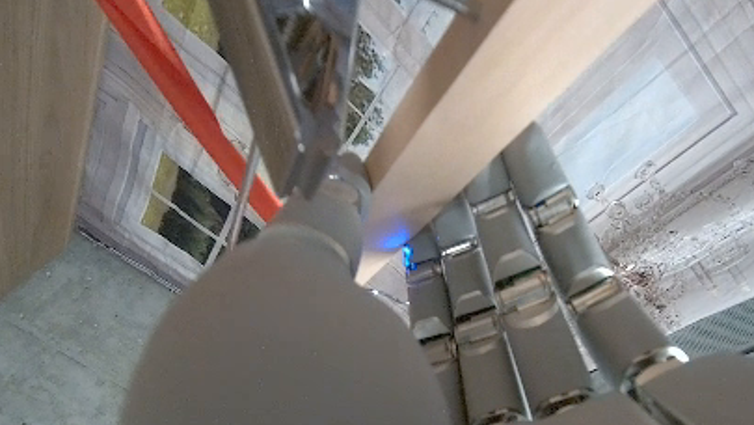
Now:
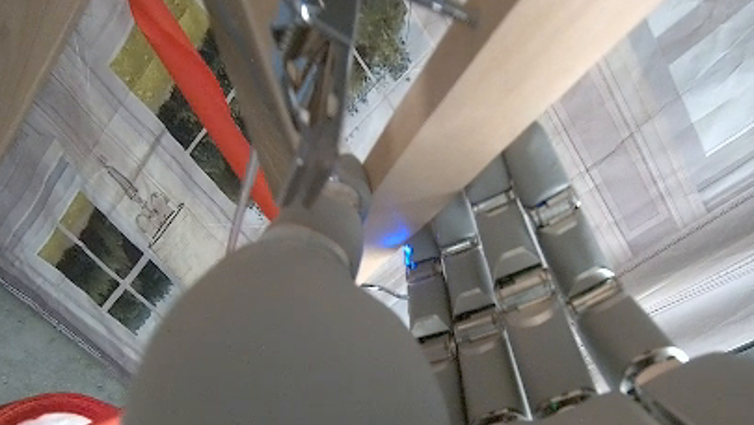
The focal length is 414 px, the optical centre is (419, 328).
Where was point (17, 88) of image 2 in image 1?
[85, 54]
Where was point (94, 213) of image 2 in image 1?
[179, 173]
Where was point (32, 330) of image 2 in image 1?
[152, 295]
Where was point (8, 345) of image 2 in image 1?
[136, 311]
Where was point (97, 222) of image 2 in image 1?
[184, 182]
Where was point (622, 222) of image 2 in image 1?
out of view
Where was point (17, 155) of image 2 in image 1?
[102, 127]
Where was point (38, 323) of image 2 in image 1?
[155, 287]
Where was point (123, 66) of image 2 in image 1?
[175, 1]
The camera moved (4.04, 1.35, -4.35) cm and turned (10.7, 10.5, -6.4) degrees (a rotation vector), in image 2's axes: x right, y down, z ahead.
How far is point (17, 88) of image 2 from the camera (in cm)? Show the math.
Match in image 1: (85, 54)
Lens distortion: small, but non-square pixels can throw off triangulation
Depth by eye ≈ 53.7 cm
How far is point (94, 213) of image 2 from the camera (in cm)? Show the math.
Match in image 1: (179, 173)
Lens distortion: small, but non-square pixels can throw off triangulation
Depth by eye ≈ 66.1 cm
